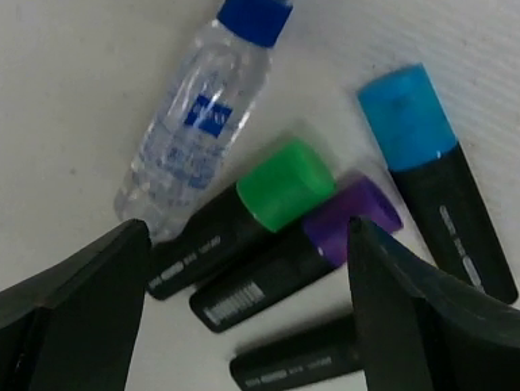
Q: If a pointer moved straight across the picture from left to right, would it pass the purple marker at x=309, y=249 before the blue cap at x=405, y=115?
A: Yes
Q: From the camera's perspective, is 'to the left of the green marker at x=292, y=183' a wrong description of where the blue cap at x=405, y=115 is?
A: Yes
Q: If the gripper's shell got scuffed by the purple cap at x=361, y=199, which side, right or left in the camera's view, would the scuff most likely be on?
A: Right
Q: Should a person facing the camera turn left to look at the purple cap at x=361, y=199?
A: Yes
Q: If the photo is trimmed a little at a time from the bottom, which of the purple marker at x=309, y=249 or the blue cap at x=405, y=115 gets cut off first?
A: The purple marker
